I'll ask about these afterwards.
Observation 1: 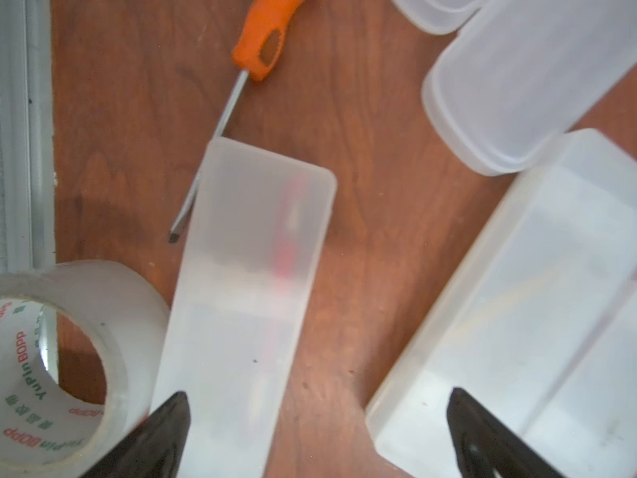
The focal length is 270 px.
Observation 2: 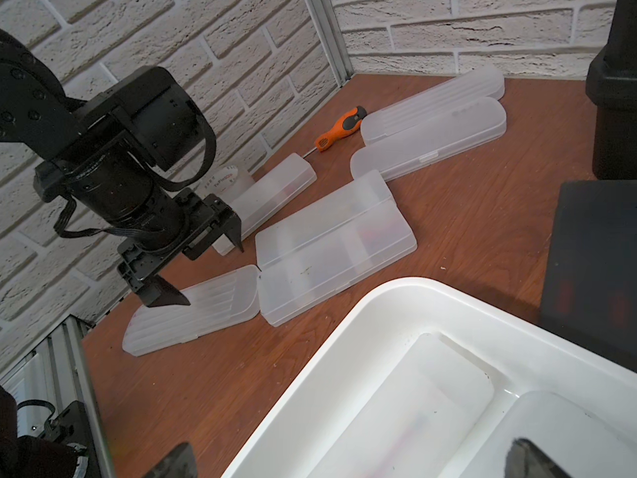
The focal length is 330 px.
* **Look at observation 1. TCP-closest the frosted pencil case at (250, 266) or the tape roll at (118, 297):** frosted pencil case
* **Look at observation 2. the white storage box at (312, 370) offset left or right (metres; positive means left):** 0.03
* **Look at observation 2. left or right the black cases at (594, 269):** right
